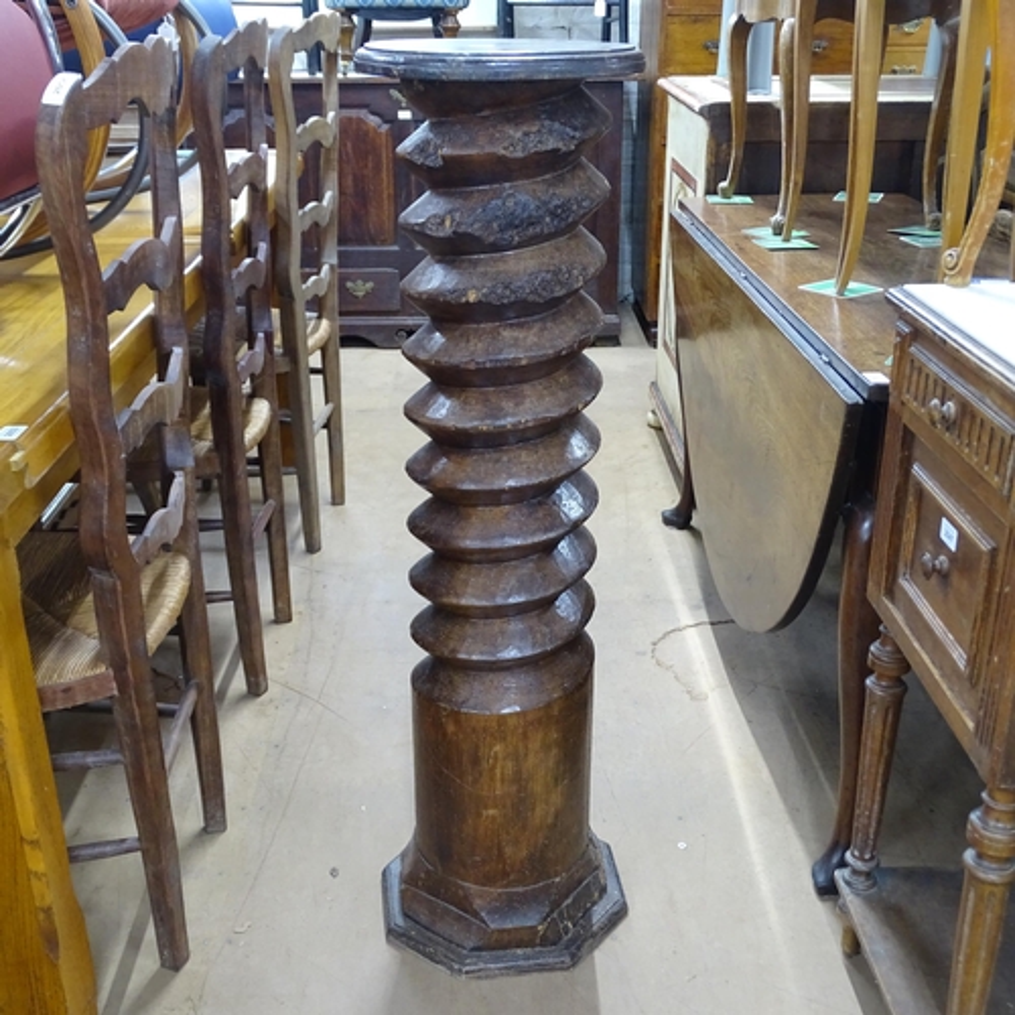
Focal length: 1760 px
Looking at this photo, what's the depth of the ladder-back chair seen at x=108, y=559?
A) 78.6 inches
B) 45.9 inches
A
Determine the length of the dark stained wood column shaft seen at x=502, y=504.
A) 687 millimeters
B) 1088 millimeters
B
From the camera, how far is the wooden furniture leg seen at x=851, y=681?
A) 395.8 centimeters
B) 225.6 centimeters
B
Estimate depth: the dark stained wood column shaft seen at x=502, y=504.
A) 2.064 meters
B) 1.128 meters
A
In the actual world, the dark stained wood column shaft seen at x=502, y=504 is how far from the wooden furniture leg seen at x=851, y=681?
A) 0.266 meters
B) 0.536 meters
B
